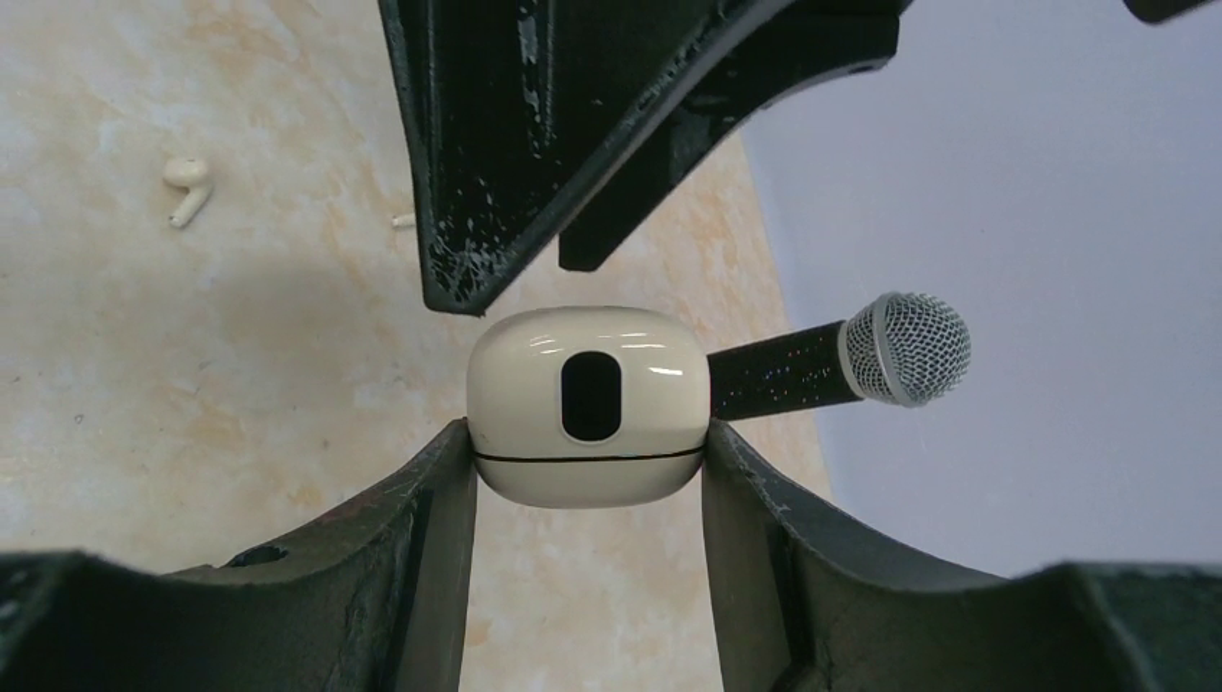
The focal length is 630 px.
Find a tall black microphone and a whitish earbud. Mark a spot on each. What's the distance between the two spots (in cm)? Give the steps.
Tall black microphone: pixel (888, 356), depth ≈ 26.0 cm
Whitish earbud: pixel (185, 173), depth ≈ 26.7 cm
Gap in the image plane ≈ 31.1 cm
Depth gap = 26.7 - 26.0 = 0.7 cm
Total distance = √(gap in the image plane² + depth gap²) = √(31.1² + 0.7²) = 31.1 cm
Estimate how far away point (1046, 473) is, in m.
0.53
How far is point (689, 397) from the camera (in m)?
0.13
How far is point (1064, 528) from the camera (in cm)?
52.9
